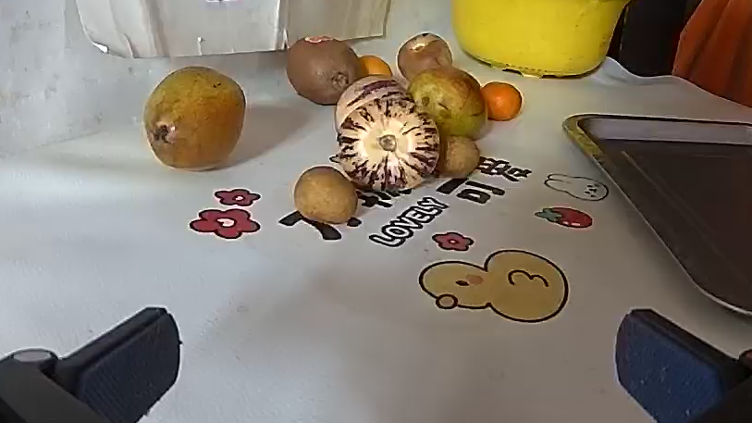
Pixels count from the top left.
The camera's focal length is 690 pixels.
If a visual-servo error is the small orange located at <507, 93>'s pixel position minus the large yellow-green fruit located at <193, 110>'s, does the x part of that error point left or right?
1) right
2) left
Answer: 1)
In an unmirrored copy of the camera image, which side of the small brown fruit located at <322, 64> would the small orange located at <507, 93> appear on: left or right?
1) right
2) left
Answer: 1)
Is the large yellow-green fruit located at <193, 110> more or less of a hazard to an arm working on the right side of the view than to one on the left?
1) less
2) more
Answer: 1)
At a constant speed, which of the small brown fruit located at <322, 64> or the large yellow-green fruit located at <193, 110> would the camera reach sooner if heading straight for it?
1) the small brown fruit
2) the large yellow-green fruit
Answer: 2)
